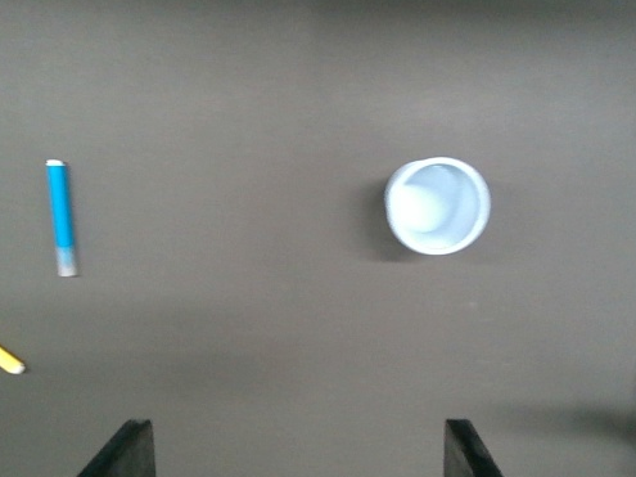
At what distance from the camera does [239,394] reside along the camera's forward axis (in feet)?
1.97

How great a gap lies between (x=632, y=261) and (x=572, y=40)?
0.837 ft

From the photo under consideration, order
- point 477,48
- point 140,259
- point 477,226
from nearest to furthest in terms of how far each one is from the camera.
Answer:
point 477,226 → point 477,48 → point 140,259

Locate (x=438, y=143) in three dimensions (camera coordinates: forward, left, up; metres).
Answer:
(0.551, -0.133, 0.104)

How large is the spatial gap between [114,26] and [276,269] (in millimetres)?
317

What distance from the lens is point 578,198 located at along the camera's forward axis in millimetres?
554

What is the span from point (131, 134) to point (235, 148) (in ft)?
0.39

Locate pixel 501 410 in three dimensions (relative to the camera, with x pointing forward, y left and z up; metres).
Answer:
(0.593, -0.224, -0.210)

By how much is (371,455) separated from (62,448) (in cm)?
39.3

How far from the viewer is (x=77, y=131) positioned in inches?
22.15

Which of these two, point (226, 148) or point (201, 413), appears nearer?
point (226, 148)

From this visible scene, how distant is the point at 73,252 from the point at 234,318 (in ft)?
0.67

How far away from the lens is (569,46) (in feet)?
1.75

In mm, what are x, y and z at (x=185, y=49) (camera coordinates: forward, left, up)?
(546, 143, 204)

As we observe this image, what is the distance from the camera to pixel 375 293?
577mm

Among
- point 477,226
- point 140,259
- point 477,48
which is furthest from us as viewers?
point 140,259

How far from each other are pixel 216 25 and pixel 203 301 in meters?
0.31

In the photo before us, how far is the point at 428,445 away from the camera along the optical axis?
60.2cm

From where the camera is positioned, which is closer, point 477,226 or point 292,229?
point 477,226

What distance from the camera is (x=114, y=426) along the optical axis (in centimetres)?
61.2

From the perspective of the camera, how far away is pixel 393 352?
587mm

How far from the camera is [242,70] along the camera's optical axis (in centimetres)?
54.7
